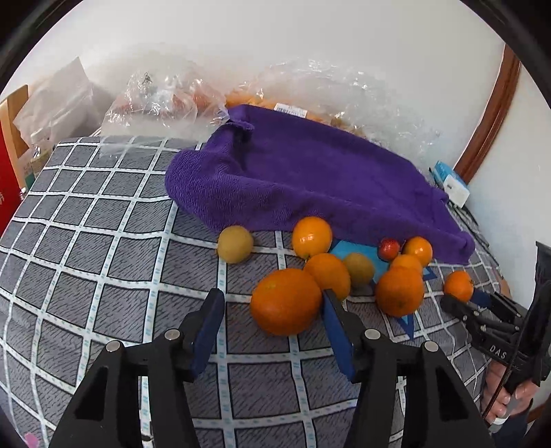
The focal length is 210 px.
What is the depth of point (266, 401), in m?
0.089
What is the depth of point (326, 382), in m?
0.102
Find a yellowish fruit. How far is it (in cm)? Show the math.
Pixel: (234, 247)
Edge pixels: (232, 263), (238, 226)
Apparent size = sqrt((238 - 232)**2 + (263 - 226)**2) = 37 px
Actual size ~ 2.5 cm
Depth = focal length * actual size / apparent size = 210 * 2.5 / 37 = 14.2 cm
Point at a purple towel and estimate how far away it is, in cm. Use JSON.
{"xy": [268, 170], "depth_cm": 21.8}
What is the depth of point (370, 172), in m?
0.301
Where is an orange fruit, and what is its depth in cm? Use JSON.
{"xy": [286, 301], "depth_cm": 10.0}
